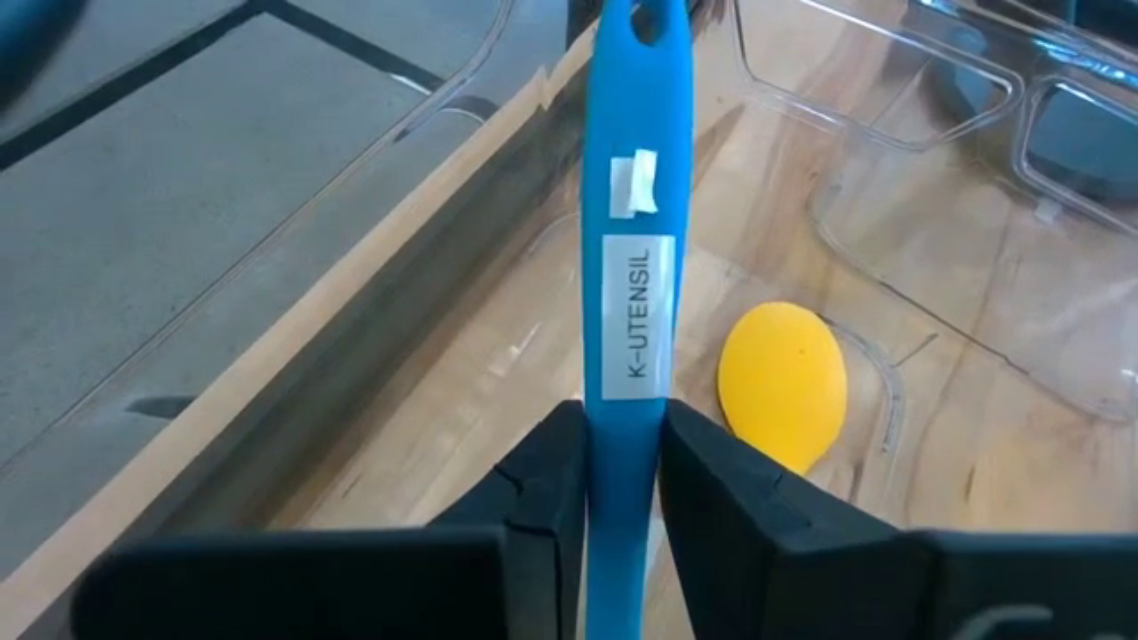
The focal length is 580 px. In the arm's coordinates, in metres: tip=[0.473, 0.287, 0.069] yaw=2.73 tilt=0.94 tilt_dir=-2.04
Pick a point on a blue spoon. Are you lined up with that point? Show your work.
Blue spoon: at (626, 267)
Spot straight below the gripper: (626, 426)
Offset right in the image ≈ -0.005 m
Offset up in the image ≈ 0.008 m
Image right, in the arm's axes = (cos(yaw), sin(yaw)) = (cos(2.73), sin(2.73)) = (-0.916, 0.400)
Image up, in the arm's axes = (-sin(yaw), cos(yaw)) = (-0.400, -0.916)
Move = offset right × image right + offset up × image up = -0.005 × (-0.916, 0.400) + 0.008 × (-0.400, -0.916) = (0.001, -0.009) m
Target = tip + move = (0.473, 0.287) + (0.001, -0.009) = (0.474, 0.278) m
Distance to move = √(0.001² + (-0.009)²) = 0.009 m
Lined up (within 0.02 m)? 0.009 < 0.02, so yes
